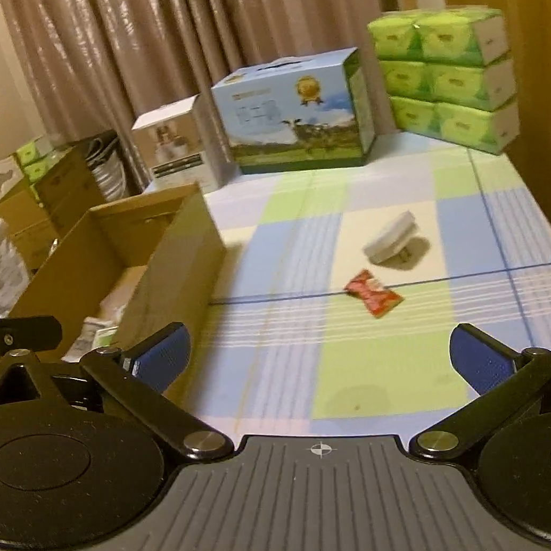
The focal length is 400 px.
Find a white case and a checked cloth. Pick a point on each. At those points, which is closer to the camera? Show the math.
White case: at (391, 244), depth: about 47.3 cm
Checked cloth: at (375, 363), depth: about 39.5 cm
Comparison: 39.5 < 47.3
Answer: checked cloth
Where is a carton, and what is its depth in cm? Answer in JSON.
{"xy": [173, 252], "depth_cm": 45.4}
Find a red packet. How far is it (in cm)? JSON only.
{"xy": [373, 294], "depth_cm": 46.4}
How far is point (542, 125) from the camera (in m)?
0.783
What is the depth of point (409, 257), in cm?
51.2
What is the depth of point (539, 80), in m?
0.725
